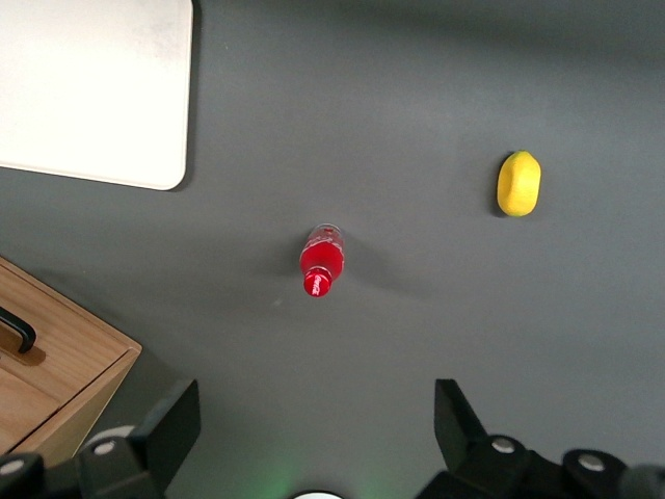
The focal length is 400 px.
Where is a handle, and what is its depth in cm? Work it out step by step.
Pixel: (28, 337)
Opposite edges: (8, 310), (30, 347)
Size in the image = √((30 − 8)² + (347 − 310)²) = 43 px
Actual size ≈ 5.3 cm
Distance from the camera = focal length × actual size / size in the image = 400 × 5.3 / 43 = 49.3 cm
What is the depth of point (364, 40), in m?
0.522
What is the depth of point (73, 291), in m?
0.618
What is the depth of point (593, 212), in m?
0.574
